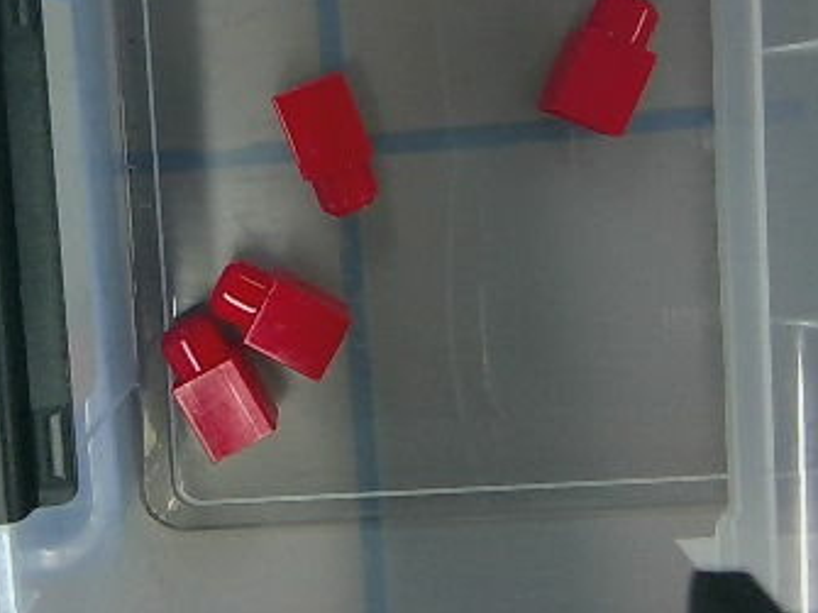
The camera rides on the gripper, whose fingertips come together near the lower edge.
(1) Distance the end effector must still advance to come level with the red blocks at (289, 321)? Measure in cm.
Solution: 31.0 cm
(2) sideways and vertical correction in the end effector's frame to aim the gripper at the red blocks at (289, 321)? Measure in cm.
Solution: 0.4 cm right; 2.9 cm down
